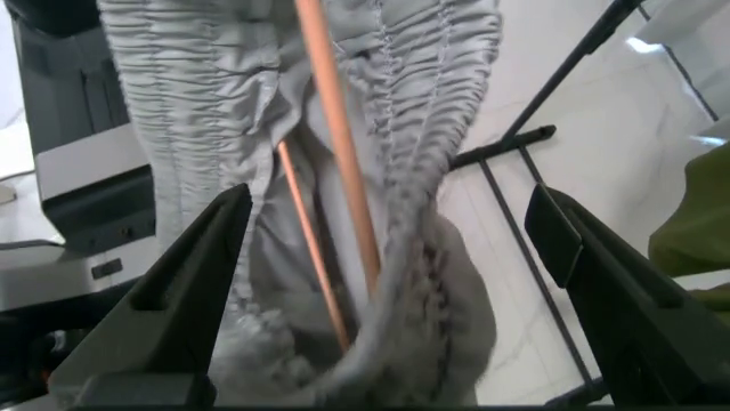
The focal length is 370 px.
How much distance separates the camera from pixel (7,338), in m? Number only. 0.253
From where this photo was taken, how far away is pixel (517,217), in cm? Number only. 110.8
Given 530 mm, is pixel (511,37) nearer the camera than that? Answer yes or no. no
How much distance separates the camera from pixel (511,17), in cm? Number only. 132.9
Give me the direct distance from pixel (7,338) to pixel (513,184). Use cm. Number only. 115.5
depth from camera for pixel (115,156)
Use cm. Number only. 34.8
